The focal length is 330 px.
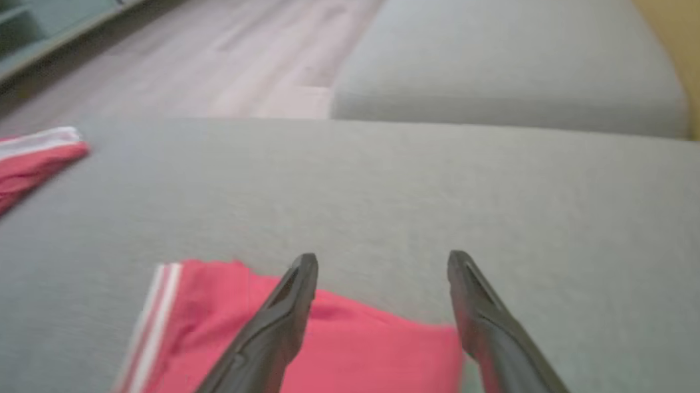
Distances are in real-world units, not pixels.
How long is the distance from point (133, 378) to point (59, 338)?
4.84 inches

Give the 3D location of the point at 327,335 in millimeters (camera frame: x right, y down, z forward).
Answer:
(-14, 83, 188)

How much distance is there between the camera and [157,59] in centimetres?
179.5

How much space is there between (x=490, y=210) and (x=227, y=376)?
25.5cm

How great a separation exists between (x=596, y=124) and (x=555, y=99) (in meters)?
0.068

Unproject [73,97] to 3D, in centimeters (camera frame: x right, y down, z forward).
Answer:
(-126.9, -45.0, 162.4)

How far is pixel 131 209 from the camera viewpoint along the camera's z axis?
0.352m

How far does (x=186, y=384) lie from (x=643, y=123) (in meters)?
0.603

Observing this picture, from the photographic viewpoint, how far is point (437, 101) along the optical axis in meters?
0.512

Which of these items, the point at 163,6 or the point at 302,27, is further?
the point at 163,6

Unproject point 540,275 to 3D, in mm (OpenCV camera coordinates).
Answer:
(138, 56, 221)

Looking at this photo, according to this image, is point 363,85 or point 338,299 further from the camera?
point 363,85

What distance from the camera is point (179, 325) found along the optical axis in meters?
0.207

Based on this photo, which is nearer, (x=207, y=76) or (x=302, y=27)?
(x=207, y=76)

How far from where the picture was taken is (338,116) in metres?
0.578

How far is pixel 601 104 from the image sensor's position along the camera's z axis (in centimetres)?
43.9

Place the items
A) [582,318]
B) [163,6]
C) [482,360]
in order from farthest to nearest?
1. [163,6]
2. [582,318]
3. [482,360]

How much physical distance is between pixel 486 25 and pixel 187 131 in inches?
20.32

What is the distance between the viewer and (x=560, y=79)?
0.467 m

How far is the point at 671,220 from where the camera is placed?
0.790 ft

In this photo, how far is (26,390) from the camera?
23.5 centimetres

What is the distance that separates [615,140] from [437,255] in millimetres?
259

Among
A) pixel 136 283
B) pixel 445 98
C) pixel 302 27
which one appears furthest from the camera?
pixel 302 27
